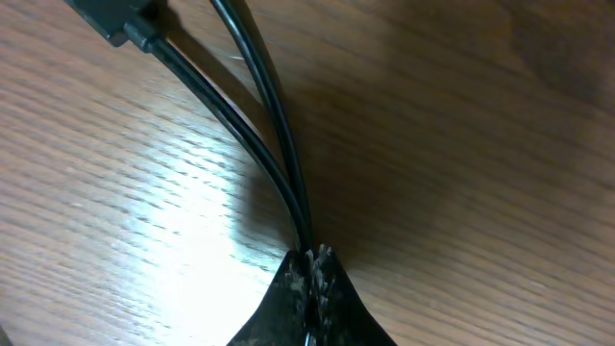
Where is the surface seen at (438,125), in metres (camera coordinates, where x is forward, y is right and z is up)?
(0.085, 0.037, 0.013)

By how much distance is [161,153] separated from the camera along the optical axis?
0.293 ft

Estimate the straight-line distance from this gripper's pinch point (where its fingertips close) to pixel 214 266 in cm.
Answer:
3.0

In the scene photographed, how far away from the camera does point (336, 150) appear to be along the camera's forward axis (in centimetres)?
8.8

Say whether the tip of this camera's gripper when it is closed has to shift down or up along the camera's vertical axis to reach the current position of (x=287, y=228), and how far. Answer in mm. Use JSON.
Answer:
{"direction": "up", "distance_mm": 18}

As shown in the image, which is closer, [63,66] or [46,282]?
[63,66]

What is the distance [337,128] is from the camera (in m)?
0.086

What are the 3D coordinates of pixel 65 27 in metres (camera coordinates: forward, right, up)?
(0.080, -0.062, 0.037)

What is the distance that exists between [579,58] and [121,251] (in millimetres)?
142

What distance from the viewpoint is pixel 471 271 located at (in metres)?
0.099

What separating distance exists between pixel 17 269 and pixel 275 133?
98 mm

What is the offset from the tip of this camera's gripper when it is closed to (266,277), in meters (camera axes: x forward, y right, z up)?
(0.006, -0.012, 0.001)

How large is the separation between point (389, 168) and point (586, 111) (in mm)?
55

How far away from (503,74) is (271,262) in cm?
8.5

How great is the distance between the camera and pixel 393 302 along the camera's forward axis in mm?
103

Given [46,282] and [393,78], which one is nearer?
[393,78]

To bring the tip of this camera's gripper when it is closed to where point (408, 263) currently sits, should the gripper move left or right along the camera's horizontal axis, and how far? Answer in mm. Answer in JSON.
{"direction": "right", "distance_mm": 33}

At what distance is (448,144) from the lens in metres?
0.087

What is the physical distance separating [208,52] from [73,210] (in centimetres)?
6.4

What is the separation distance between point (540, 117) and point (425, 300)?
65 mm

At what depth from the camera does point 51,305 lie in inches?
4.16

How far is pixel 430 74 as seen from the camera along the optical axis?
0.082 m

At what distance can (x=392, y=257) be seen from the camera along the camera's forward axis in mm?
98

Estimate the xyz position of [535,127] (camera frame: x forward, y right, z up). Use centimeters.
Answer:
(8.5, 6.4, 1.2)
